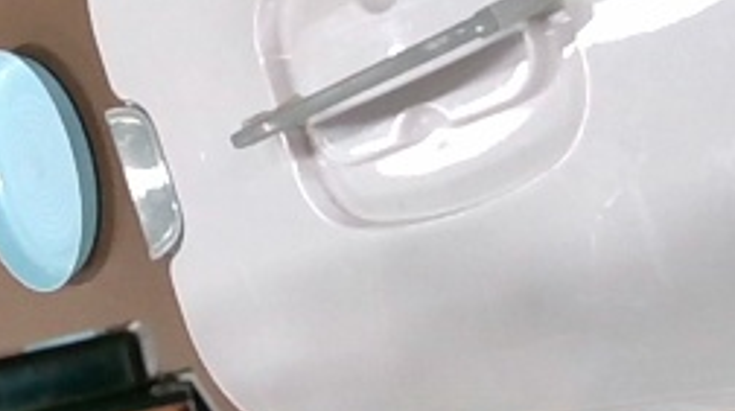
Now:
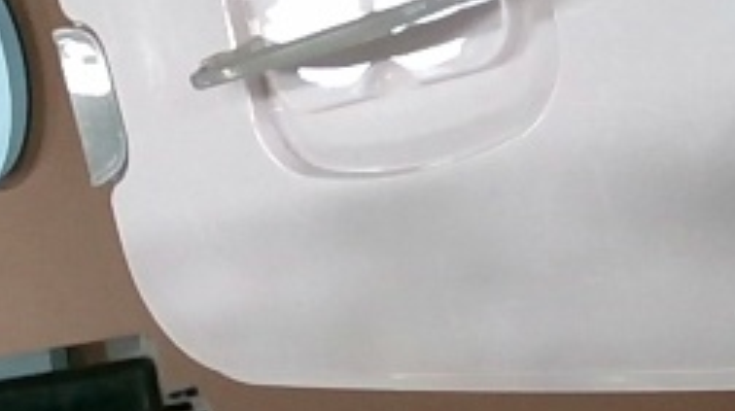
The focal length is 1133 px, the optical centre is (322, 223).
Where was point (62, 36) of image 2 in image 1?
[114, 115]
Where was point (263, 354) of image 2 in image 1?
out of view
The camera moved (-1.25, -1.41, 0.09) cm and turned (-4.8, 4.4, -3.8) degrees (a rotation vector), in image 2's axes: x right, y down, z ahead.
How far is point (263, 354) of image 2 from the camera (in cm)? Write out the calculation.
Match in image 1: out of view, so can't triangulate
Depth ≈ 41.4 cm
